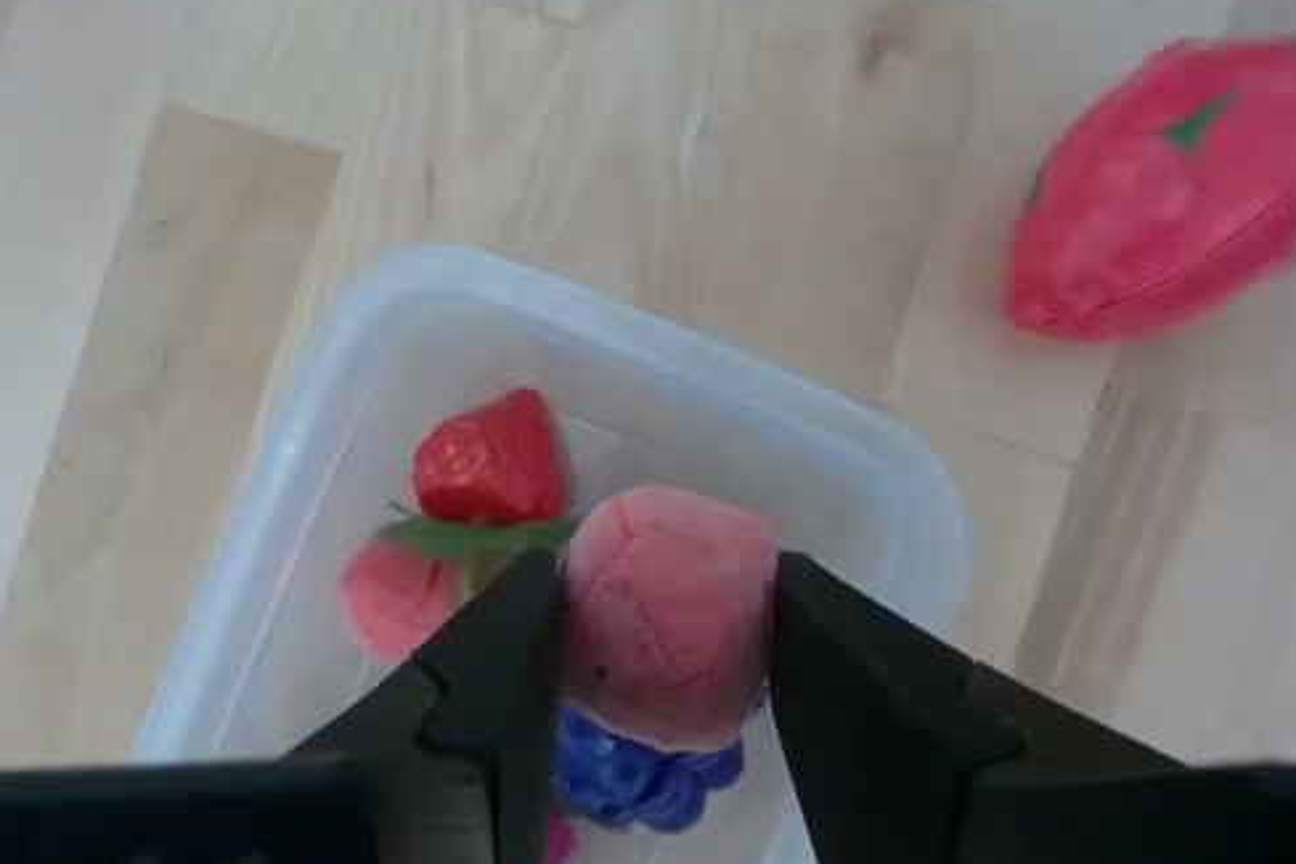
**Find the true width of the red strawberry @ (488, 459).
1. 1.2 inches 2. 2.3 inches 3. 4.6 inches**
1.

